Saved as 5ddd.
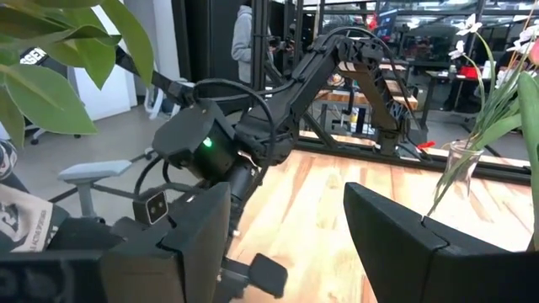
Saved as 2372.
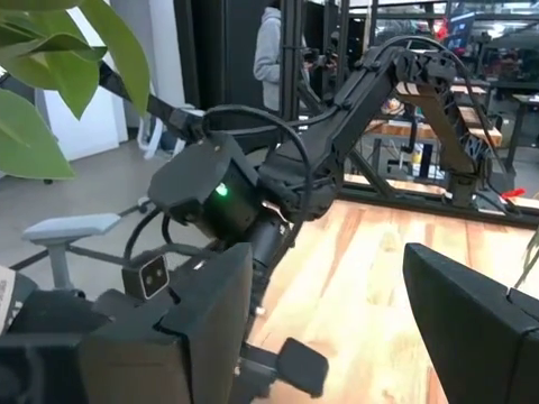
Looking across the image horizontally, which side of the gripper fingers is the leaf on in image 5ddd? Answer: Left.
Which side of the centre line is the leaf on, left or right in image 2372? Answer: Left.
